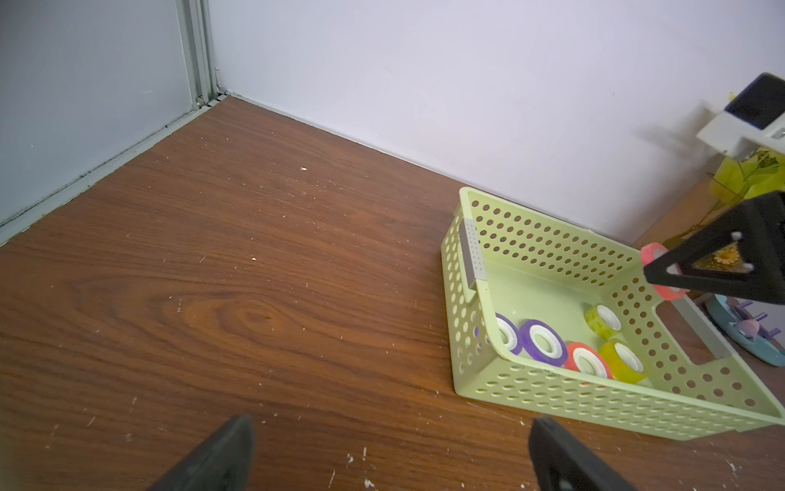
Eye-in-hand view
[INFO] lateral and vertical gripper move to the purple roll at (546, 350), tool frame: 17cm right, then 13cm down
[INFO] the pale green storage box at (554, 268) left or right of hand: right
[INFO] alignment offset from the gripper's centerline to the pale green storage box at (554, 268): 23cm right, then 10cm down
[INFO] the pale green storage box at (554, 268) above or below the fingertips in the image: above
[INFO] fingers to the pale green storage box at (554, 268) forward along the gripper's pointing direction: 29cm
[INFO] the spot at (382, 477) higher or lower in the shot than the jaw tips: lower
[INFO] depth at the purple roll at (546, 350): 31cm
